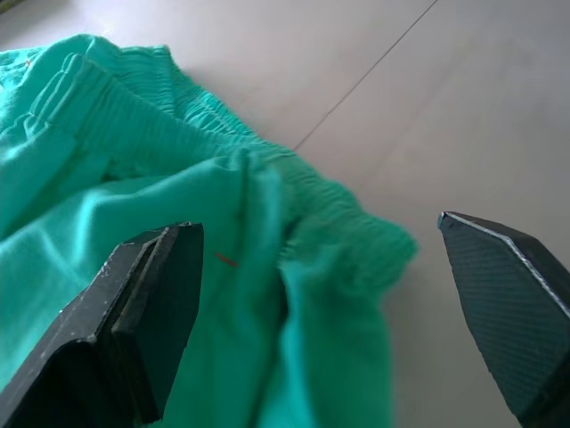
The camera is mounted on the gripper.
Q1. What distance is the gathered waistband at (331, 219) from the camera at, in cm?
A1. 12.2cm.

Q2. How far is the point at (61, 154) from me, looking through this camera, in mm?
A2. 127mm.

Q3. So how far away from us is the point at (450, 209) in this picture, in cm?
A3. 14.2cm.

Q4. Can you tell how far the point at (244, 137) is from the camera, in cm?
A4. 17.1cm.

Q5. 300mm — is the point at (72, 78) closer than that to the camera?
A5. Yes.

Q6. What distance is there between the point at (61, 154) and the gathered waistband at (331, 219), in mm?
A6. 101mm.

